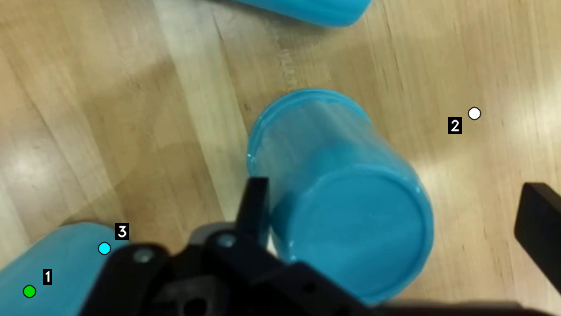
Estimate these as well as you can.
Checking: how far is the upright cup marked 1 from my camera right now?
About 16.8 centimeters
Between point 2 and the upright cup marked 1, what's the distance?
About 24.1 centimeters
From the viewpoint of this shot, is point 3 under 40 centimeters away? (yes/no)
Yes
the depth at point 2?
About 26.8 centimeters
